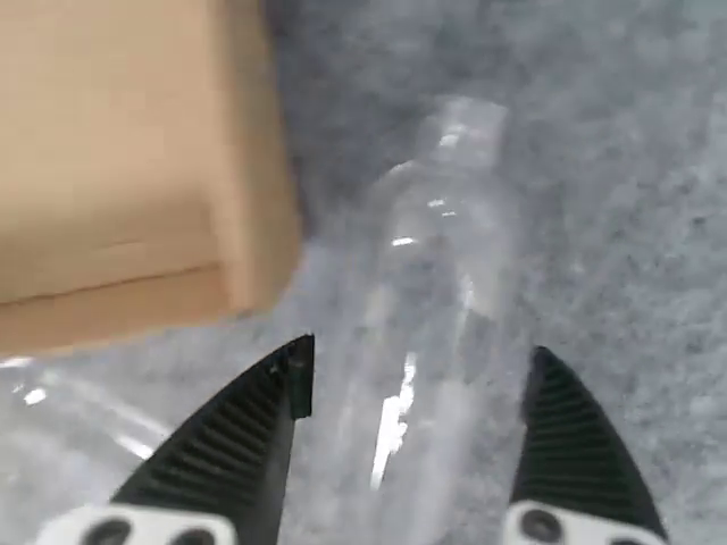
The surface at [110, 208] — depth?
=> approximately 15.5 centimeters
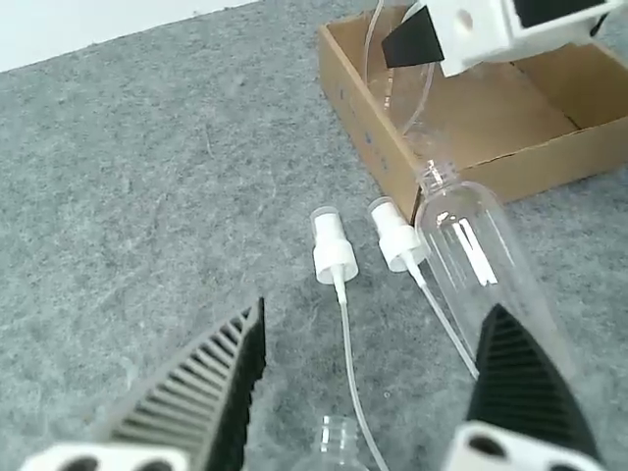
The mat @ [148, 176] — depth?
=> approximately 31.5 centimeters
